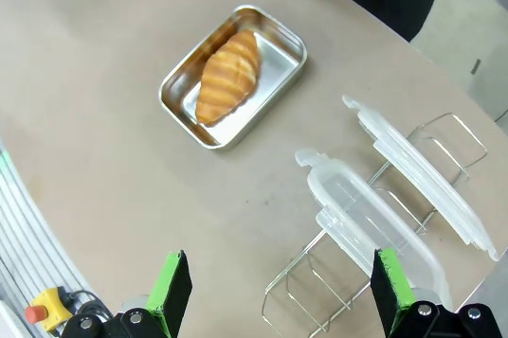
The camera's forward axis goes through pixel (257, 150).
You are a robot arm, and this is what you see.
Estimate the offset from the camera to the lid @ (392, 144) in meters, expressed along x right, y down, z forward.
(0.118, -0.006, 0.281)

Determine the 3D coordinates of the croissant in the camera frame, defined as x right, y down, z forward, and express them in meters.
(-0.033, -0.099, 0.440)

